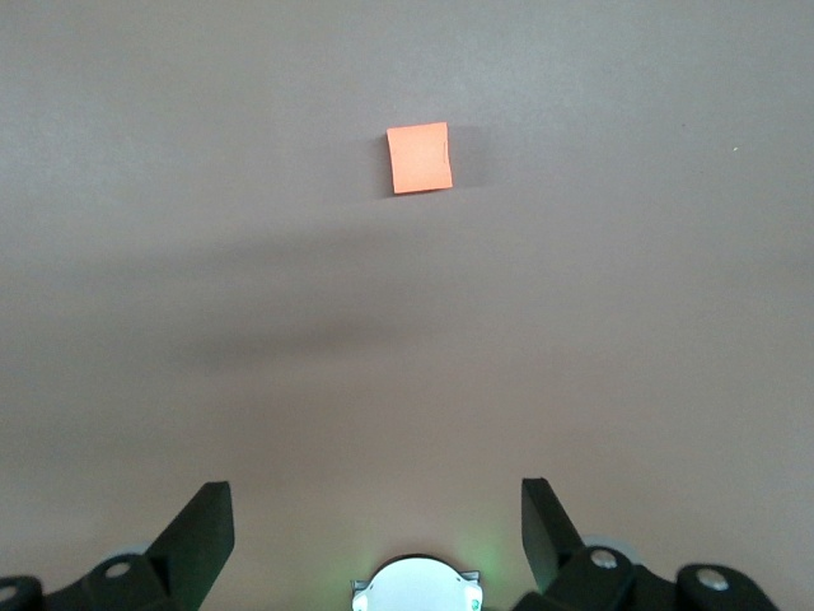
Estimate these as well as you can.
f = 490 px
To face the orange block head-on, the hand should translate 0.025m to the right and 0.185m up.
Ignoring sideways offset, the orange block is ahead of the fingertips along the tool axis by 0.372m.
